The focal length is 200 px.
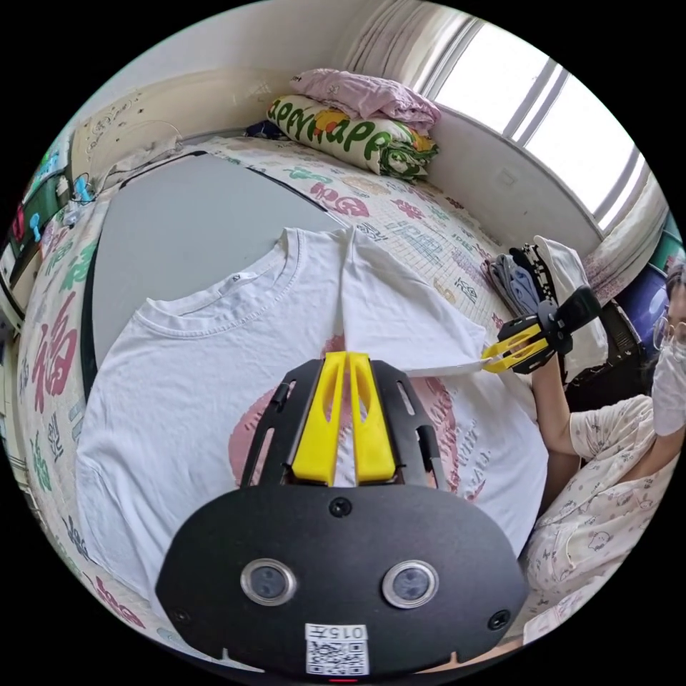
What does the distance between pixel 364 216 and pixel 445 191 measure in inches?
55.20

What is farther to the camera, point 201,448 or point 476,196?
point 476,196

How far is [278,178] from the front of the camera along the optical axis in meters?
0.589

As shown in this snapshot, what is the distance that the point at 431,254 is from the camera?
58.4cm

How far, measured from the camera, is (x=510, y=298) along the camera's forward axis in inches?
23.39

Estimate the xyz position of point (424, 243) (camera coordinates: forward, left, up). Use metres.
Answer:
(0.611, -0.277, 0.369)

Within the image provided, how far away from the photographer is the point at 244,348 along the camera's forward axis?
0.864 feet

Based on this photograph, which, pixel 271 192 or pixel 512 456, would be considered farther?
pixel 271 192

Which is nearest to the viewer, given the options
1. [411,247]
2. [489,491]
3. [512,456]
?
[489,491]

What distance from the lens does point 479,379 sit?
0.353m

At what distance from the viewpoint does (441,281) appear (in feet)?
1.703

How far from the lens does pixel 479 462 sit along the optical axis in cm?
27.5

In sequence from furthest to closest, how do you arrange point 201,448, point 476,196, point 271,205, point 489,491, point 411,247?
point 476,196 → point 411,247 → point 271,205 → point 489,491 → point 201,448

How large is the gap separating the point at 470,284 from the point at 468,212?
4.123ft

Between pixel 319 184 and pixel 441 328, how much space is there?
0.727 metres

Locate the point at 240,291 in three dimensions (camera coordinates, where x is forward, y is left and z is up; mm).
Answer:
(299, 172, 95)

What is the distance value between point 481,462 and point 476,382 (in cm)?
15.4

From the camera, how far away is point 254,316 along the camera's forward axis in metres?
0.287

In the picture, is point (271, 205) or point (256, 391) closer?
point (256, 391)

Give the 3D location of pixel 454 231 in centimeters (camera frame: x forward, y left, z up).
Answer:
(83.6, -56.1, 60.2)

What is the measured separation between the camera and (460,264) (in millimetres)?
629

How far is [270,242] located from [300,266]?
0.336 ft

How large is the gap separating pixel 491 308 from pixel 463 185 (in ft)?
4.646
